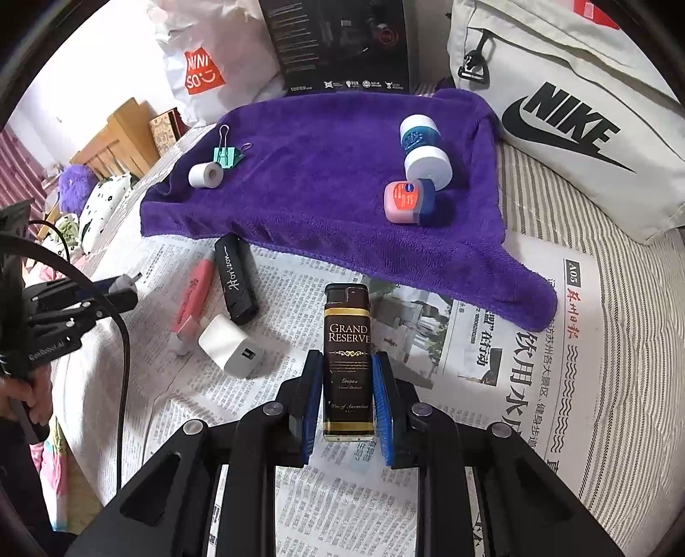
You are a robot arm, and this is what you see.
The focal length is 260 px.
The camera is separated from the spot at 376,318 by sixteen centimetres.
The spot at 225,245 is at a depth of nineteen centimetres.
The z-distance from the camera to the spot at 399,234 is fourteen centimetres.
